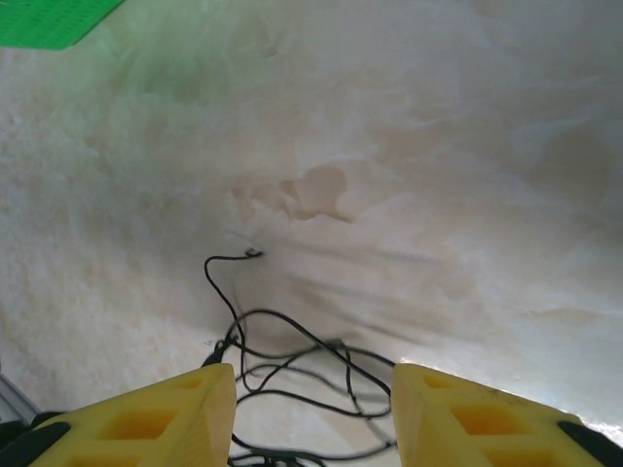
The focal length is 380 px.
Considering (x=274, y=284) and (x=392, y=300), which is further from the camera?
(x=274, y=284)

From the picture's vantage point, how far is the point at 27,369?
0.461 m

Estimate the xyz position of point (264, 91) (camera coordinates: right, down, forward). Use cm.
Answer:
(-2.5, -7.6, 20.0)

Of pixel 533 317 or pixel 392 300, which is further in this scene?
pixel 392 300

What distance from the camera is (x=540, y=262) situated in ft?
0.440

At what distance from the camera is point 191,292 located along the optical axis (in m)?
0.254

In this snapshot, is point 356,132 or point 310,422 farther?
point 310,422

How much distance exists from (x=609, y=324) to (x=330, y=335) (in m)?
0.113

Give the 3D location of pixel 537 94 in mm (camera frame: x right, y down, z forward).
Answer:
(77, -49, 129)

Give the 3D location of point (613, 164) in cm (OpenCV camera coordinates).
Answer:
(9.5, -2.3, 12.0)

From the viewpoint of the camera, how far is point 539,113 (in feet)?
0.426

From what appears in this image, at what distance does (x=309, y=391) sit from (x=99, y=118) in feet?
0.858

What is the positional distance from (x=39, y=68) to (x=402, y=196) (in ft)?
1.249

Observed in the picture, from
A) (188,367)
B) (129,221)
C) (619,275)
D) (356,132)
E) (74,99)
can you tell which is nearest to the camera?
(619,275)

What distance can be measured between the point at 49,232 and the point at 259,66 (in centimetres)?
31.1

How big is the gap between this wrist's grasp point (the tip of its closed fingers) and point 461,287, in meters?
0.084

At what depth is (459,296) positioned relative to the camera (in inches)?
5.98

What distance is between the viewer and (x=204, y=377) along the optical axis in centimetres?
8.2

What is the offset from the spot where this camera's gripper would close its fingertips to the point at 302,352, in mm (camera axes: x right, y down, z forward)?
(-6, 26, 109)

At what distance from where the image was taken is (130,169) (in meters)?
0.281

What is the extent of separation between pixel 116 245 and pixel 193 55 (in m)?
0.163

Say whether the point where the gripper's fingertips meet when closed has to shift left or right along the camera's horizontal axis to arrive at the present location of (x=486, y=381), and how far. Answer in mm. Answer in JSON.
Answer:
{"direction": "right", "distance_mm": 68}

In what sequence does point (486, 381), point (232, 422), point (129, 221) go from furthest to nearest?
point (129, 221)
point (486, 381)
point (232, 422)

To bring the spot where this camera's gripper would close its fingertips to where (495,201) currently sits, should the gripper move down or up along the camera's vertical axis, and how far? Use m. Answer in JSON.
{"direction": "up", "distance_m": 0.049}

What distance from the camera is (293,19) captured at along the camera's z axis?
184mm

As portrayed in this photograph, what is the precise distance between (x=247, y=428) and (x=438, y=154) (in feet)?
0.638

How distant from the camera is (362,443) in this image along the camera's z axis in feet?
0.611
